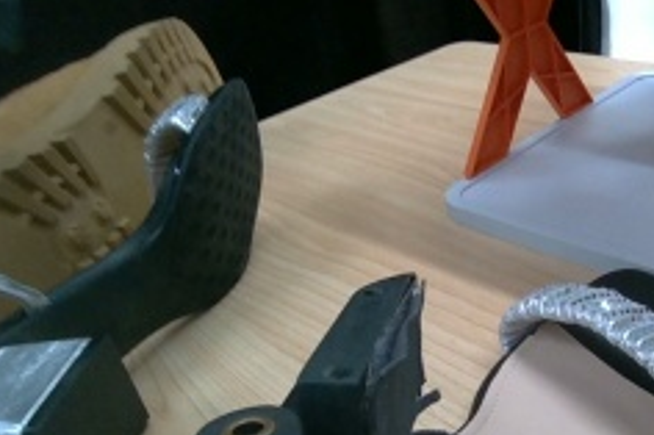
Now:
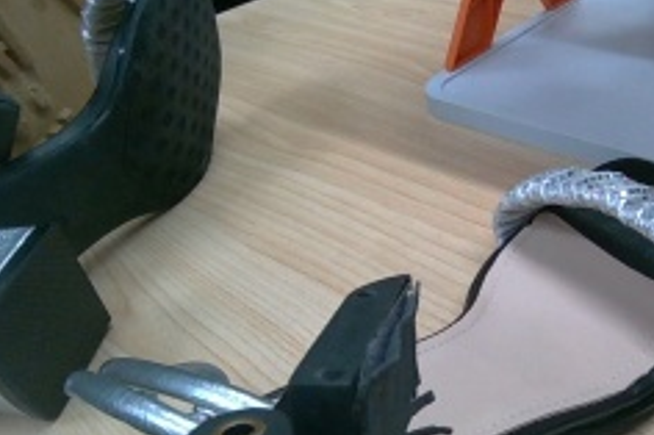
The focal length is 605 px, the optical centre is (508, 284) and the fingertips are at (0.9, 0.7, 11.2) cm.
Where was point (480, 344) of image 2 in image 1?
out of view
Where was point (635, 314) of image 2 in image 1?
[628, 426]
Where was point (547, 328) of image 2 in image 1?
out of view
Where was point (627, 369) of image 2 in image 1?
out of view
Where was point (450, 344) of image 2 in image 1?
out of view
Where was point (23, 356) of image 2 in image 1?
out of view
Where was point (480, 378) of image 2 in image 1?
out of view
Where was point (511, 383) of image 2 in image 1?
out of view
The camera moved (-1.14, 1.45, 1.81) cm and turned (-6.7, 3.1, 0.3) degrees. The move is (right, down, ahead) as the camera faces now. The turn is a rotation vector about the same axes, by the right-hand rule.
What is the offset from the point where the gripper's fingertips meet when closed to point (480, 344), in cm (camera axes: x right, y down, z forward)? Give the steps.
Same point in image 1: out of view, so can't triangulate
Depth by eye ≈ 18.8 cm
Right of the camera = (x - centre x) × depth / focal length = (480 - 508) × 18.8 / 605 = -0.9 cm
Down from the camera = (y - centre y) × depth / focal length = (344 - 284) × 18.8 / 605 = 1.9 cm
From the fingertips = (right, down, depth) - fingertips = (-0.9, 1.9, 18.8) - (0.9, 0.7, 11.2) = (-1.8, 1.2, 7.6) cm
If I closed now, would that point be between the fingertips? no
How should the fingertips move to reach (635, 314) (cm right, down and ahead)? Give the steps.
Same point in image 1: (628, 426)
Lens distortion: small
Without the rotation = (628, 426) rotated by (6.7, -3.1, -0.3) degrees = (593, 352)
Disparity in x = 593 - 635 = -42 px
Pixels from centre = 593 - 508 = 85 px
Depth = (focal length × move right - pixels from centre × move ahead) / disparity = (605 × (-1.14) - 85 × 1.81) / (-42) = (-689.7 - 153.85) / (-42) = -843.55 / (-42) = 20.1 cm
Right of the camera = (x - centre x) × depth / focal length = (635 - 508) × 20.1 / 605 = 4.2 cm
Down from the camera = (y - centre y) × depth / focal length = (314 - 284) × 20.1 / 605 = 1.0 cm
From the fingertips = (right, down, depth) - fingertips = (4.2, 1.0, 20.1) - (0.9, 0.7, 11.2) = (3.3, 0.3, 8.9) cm
If I closed now, would that point be between the fingertips? no
